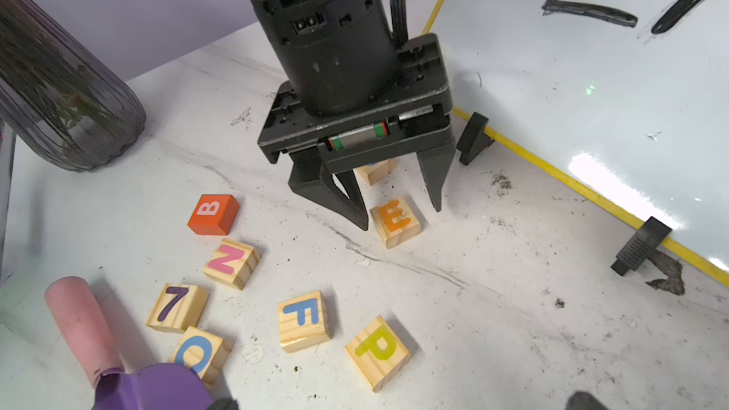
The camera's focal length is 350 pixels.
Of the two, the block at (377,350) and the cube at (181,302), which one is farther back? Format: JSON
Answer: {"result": "cube"}
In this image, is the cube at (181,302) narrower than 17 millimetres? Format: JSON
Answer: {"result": false}
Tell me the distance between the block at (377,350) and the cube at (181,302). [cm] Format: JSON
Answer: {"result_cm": 14.8}
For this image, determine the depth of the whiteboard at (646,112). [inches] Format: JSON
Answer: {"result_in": 8.8}
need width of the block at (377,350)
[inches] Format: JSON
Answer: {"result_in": 1.1}
